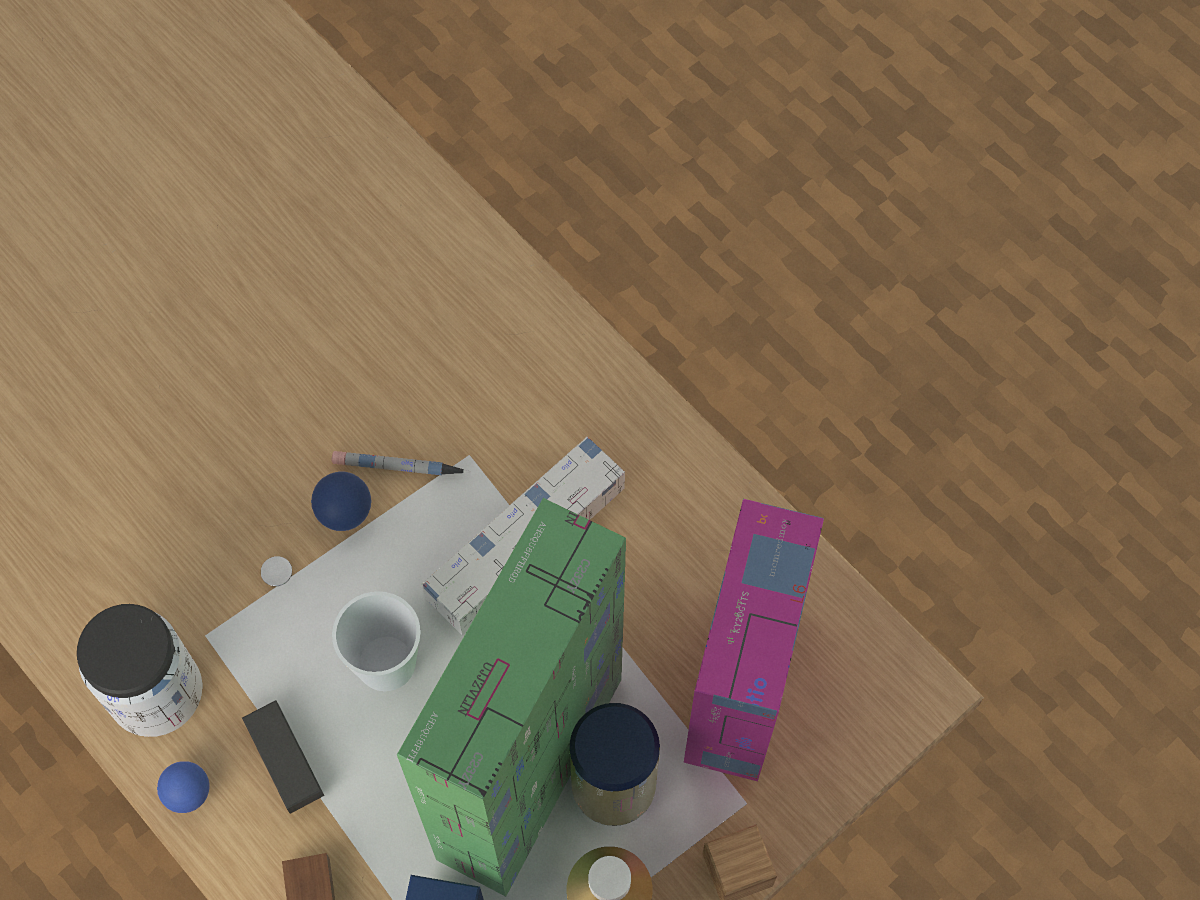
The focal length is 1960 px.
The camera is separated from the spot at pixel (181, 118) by 179 centimetres.
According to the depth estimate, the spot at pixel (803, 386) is 236 centimetres from the camera.
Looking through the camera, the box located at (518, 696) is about 124 centimetres away.
